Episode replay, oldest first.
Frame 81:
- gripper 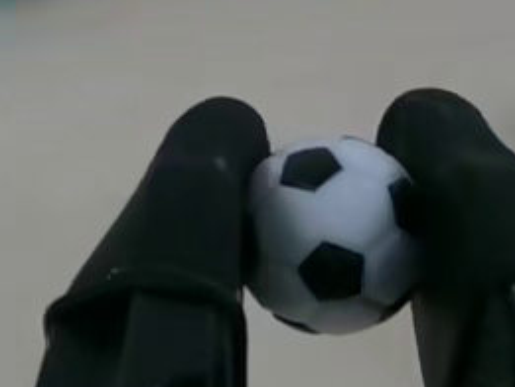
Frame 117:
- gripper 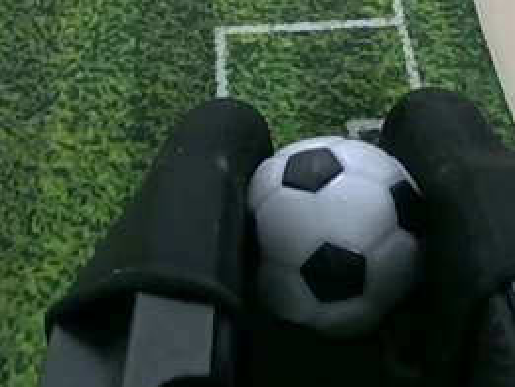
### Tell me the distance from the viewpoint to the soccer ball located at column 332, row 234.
3.0 in

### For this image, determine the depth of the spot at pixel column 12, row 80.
4.7 in

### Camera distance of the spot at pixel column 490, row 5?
5.0 in

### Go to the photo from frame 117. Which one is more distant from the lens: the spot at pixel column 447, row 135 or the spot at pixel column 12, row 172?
The spot at pixel column 12, row 172

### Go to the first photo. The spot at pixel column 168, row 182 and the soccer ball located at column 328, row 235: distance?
0.6 in

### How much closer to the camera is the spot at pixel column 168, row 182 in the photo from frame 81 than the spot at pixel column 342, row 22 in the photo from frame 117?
1.9 in

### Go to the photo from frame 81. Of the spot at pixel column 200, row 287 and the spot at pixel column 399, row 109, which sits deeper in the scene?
The spot at pixel column 399, row 109

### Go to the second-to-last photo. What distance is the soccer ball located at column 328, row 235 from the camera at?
3.0 in

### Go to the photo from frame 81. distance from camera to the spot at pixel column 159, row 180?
2.9 in

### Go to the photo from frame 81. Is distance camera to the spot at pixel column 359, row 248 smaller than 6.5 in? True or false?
True

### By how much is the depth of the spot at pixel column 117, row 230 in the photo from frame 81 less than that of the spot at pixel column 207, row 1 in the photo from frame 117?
2.2 in

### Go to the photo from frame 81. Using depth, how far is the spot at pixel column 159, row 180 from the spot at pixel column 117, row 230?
0.3 in

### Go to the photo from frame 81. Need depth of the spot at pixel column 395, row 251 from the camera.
3.0 in

